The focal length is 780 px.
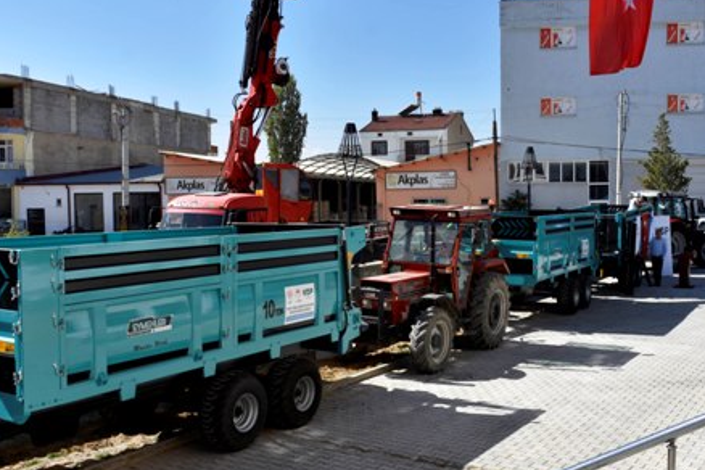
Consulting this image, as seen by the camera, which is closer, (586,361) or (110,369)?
(110,369)

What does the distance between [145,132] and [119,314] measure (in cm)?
5198

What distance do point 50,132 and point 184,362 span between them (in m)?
45.8

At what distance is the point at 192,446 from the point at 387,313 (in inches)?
156

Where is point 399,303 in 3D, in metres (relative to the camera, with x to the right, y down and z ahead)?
(0.67, 0.96, 11.00)

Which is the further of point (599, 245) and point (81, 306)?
point (599, 245)

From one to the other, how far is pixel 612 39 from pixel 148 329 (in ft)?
21.6

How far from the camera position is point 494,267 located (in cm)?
1278

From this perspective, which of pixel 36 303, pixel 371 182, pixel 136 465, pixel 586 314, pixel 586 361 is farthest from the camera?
pixel 371 182

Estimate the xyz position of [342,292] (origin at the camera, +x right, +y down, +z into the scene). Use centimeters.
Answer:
(-12, 66, 900)

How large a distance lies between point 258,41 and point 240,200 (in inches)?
130

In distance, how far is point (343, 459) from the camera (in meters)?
7.41

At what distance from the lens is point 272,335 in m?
7.95

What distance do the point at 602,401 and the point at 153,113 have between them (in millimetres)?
51603

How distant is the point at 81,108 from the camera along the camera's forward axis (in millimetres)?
51075

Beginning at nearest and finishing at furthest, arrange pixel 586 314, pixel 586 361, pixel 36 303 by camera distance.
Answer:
pixel 36 303, pixel 586 361, pixel 586 314

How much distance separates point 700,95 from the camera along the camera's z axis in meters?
40.3

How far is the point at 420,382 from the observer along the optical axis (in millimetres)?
10448

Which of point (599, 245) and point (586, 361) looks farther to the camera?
point (599, 245)

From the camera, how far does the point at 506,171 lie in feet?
138

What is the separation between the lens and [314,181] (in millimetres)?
37253

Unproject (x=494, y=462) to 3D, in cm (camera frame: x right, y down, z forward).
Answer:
(133, 212, 729)

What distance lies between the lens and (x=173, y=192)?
3932 cm
